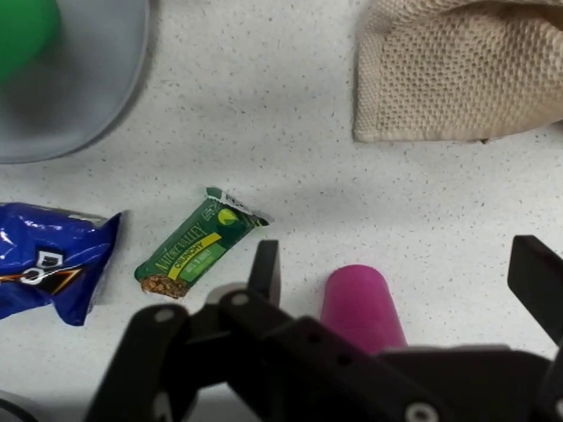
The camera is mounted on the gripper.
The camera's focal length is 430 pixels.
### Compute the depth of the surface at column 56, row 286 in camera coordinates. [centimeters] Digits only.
34.7

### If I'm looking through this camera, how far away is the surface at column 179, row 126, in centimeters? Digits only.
32.6

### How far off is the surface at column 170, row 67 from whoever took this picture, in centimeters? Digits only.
30.3

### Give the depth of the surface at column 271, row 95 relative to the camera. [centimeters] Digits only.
30.6

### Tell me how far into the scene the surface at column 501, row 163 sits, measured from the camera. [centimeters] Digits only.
31.5

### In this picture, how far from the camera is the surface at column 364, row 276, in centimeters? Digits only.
35.6

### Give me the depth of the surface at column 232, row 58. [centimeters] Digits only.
29.5

